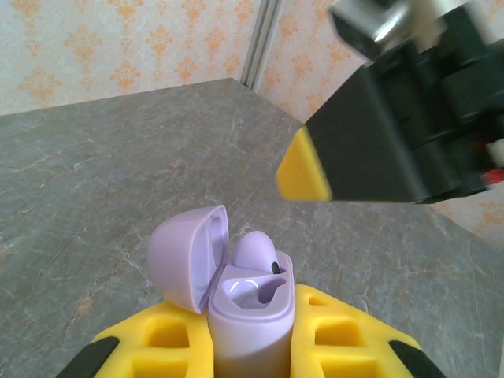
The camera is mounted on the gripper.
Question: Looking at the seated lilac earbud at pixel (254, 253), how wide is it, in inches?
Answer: 0.5in

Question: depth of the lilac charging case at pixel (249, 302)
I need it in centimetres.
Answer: It's roughly 7.8cm from the lens.

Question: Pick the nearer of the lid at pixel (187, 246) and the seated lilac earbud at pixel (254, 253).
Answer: Going with the lid.

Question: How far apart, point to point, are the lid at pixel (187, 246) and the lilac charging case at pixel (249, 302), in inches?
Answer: Somewhere around 1.0in.

